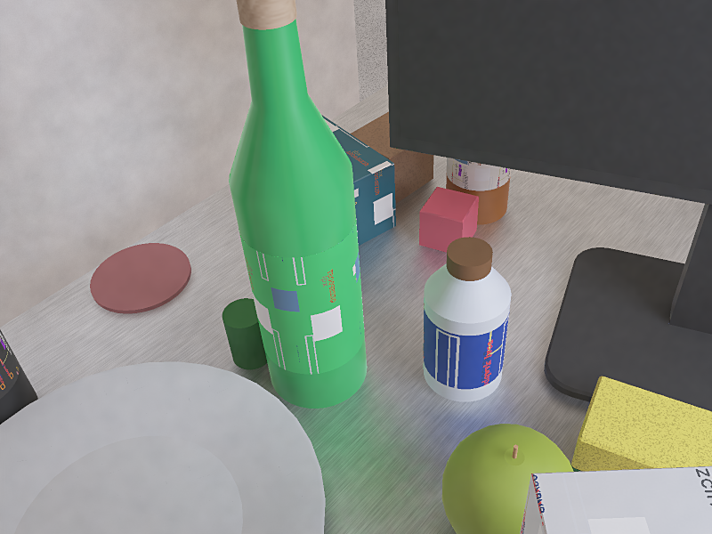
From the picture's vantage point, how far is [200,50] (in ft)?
2.77

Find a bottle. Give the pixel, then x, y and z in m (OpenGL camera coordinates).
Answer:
(296, 221), at (-0.034, 0.027, -0.421)

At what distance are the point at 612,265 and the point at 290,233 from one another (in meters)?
0.33

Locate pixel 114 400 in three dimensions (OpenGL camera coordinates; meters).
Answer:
(-0.180, -0.099, -0.539)

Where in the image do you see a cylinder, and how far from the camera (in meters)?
(244, 334), 0.544 meters

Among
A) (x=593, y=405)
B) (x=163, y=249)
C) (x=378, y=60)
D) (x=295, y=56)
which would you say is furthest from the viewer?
(x=378, y=60)

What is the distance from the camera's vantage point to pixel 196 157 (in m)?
0.91

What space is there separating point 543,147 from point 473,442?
0.21 metres

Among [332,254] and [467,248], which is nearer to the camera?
[332,254]

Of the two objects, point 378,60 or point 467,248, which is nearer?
point 467,248

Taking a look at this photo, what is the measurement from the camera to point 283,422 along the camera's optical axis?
0.51m

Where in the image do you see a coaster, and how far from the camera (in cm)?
[141, 278], 65.4 cm

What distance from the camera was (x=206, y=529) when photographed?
46.8 centimetres

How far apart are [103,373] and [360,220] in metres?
0.26

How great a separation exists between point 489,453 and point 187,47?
61.0 cm

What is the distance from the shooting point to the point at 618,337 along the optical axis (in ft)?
1.84

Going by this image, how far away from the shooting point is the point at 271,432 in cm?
50.6

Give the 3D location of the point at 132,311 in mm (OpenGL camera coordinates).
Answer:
(-193, -39, -625)

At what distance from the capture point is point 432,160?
2.396 feet

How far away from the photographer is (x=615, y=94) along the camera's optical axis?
45.5cm
